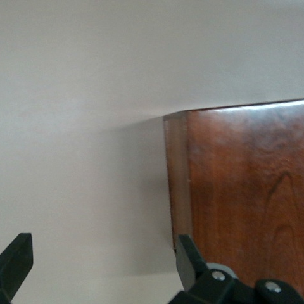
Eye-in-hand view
* **the box near (x=251, y=209) lateral side vs the fingertips:** Right
* **forward reach from fingertips to the box near (x=251, y=209):** 9.4 inches
